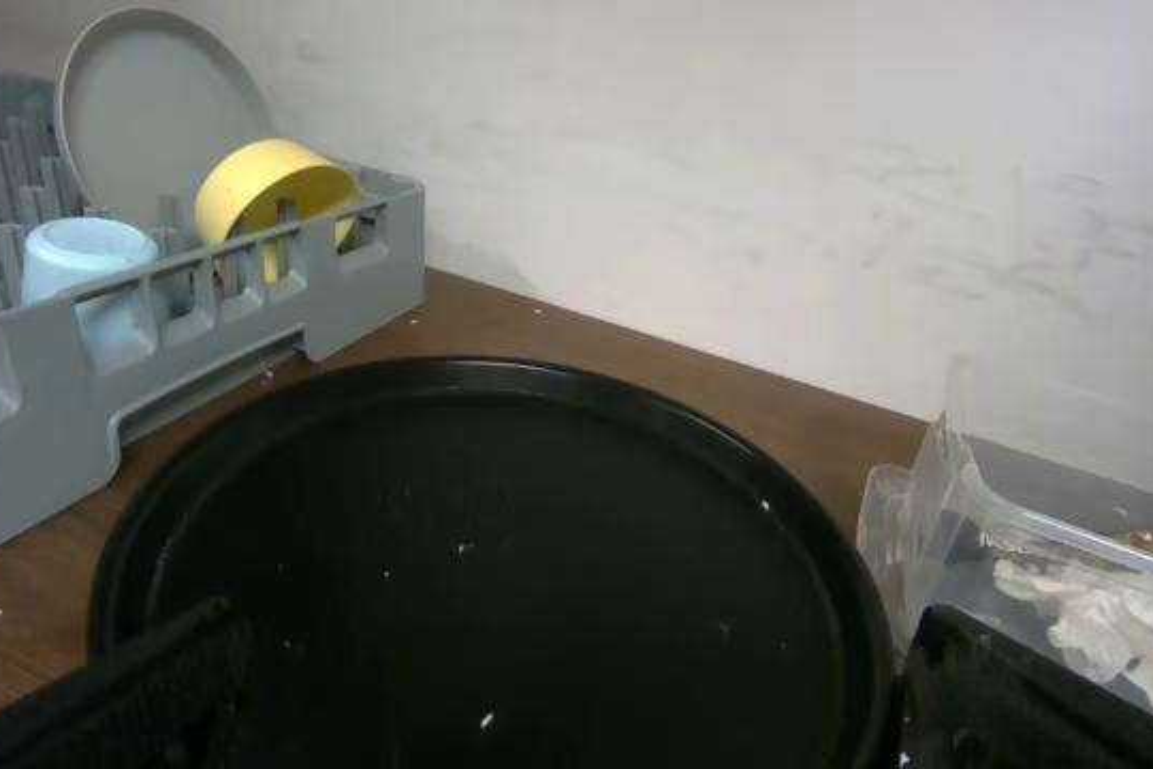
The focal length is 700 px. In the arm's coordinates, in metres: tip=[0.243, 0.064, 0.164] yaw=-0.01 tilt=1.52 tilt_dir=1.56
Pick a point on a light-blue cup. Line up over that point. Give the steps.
Light-blue cup: at (77, 248)
Where the gripper would land: below the image
Error right in the image: about -0.248 m
Error up in the image: about 0.270 m
Image right, in the arm's axes = (cos(yaw), sin(yaw)) = (cos(-0.01), sin(-0.01)) = (1.000, -0.010)
Image up, in the arm's axes = (-sin(yaw), cos(yaw)) = (0.010, 1.000)
Move = error right * image right + error up * image up = -0.248 * (1.000, -0.010) + 0.270 * (0.010, 1.000) = (-0.245, 0.272) m
New position = tip + move = (0.243, 0.064) + (-0.245, 0.272) = (-0.002, 0.336) m
Length of the move = sqrt((-0.245)^2 + 0.272^2) = 0.366 m
Already lined up (within 0.02 m)? 0.366 >= 0.02, so no
